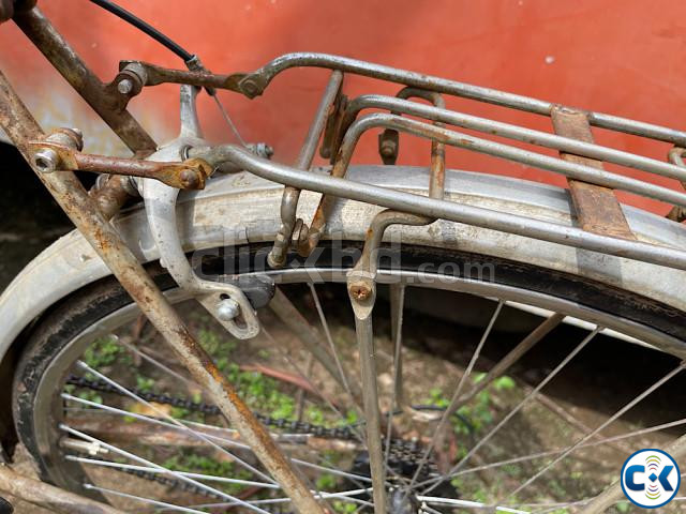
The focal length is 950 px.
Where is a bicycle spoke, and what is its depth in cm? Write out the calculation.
Position in the image: (215, 438)
Endpoints: (61, 395), (370, 481)
Span in the image = √((370 − 61)² + (481 − 395)²) = 321 px
Real span ≈ 26.5 cm
Distance = focal length × real span / span in the image = 950 × 26.5 / 321 = 78.4 cm
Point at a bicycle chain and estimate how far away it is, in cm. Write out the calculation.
Position in the image: (342, 433)
Endpoints: (69, 381), (432, 462)
Span in the image = √((432 − 69)² + (462 − 381)²) = 372 px
Real span ≈ 33.6 cm
Distance = focal length × real span / span in the image = 950 × 33.6 / 372 = 85.8 cm
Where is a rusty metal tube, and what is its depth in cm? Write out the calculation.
Position in the image: (303, 164)
Endpoints: (273, 267), (336, 72)
Span in the image = √((336 − 273)² + (267 − 72)²) = 205 px
Real span ≈ 12.5 cm
Distance = focal length × real span / span in the image = 950 × 12.5 / 205 = 57.9 cm
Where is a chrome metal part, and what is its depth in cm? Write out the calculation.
Position in the image: (170, 236)
Endpoints: (181, 86), (233, 334)
Span in the image = √((233 − 181)² + (334 − 86)²) = 253 px
Real span ≈ 15.8 cm
Distance = focal length × real span / span in the image = 950 × 15.8 / 253 = 59.3 cm
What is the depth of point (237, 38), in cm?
81.8
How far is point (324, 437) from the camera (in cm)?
87.6
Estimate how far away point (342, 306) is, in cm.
110.3
